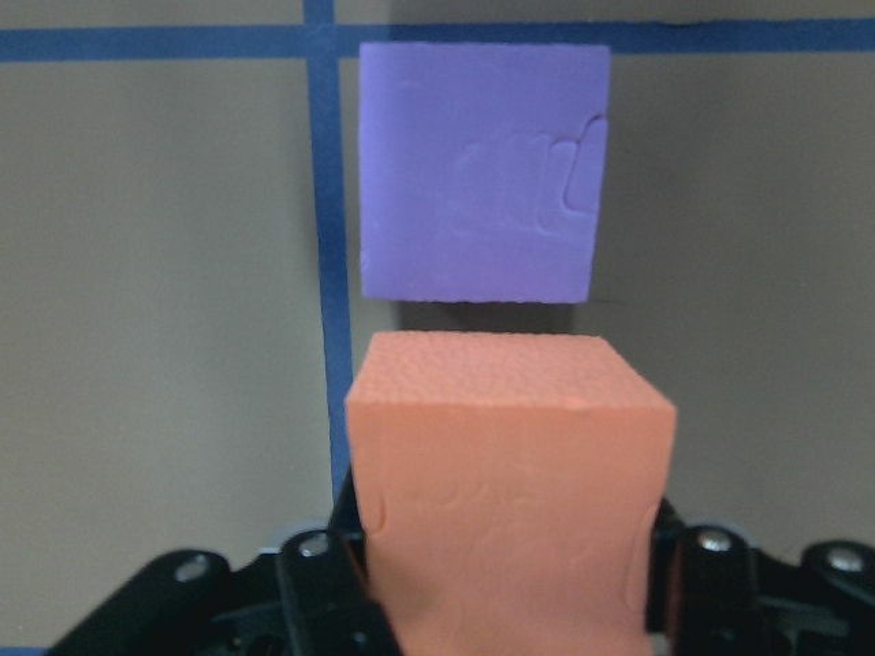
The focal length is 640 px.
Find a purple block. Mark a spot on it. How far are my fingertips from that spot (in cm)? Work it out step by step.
Where the fingertips would meet: at (494, 480), depth ≈ 15.9 cm
Purple block: at (483, 170), depth ≈ 14.9 cm
Ahead = object depth − fingertip depth = 14.9 − 15.9 = -1.0 cm
Right of the fingertips ≈ -0.3 cm
Down from the fingertips ≈ -7.5 cm
Distance = √(ahead² + right² + down²) = √((-1.0)² + (-0.3)² + (-7.5)²) = 7.6 cm
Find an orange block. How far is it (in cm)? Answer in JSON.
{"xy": [509, 491], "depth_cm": 11.7}
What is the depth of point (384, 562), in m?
0.102
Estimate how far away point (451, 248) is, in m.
0.154
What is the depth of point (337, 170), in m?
0.208
